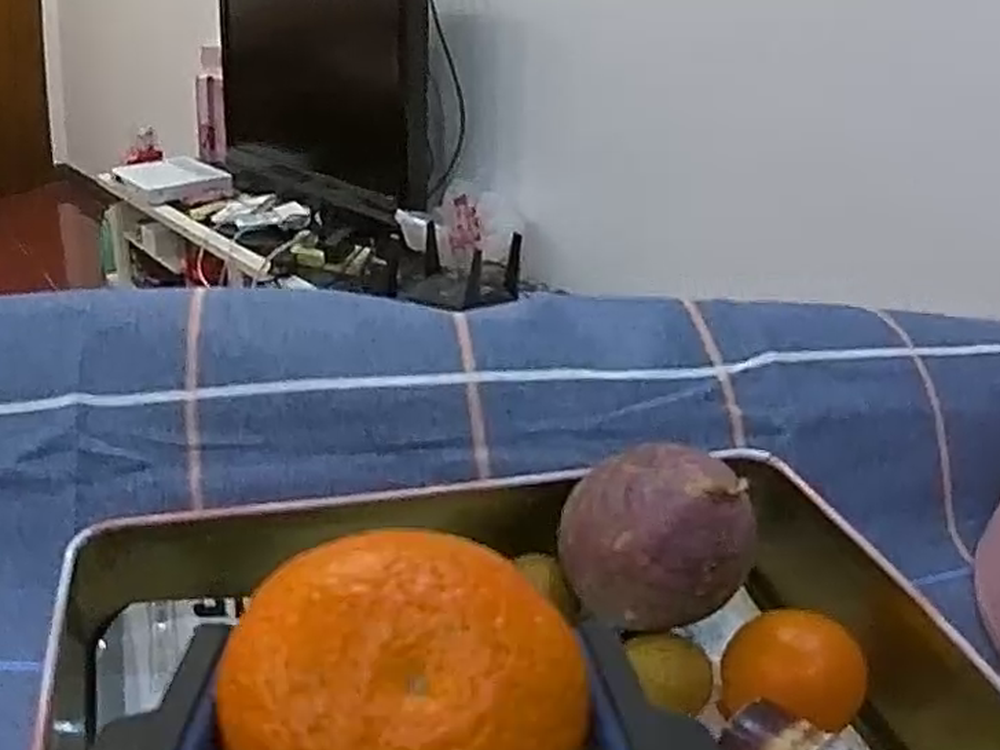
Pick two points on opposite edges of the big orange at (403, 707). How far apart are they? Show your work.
Physical size ≈ 4.4 cm
Endpoints: (218, 719), (587, 697)
Size in the image = sqrt((587 - 218)^2 + (719 - 697)^2) = 370 px
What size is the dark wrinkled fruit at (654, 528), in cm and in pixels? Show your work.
Physical size ≈ 4.5 cm
Endpoints: (628, 450), (686, 624)
Size in the image = sqrt((686 - 628)^2 + (624 - 450)^2) = 183 px
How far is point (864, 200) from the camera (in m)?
0.945
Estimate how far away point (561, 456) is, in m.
0.264
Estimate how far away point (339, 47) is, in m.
1.531
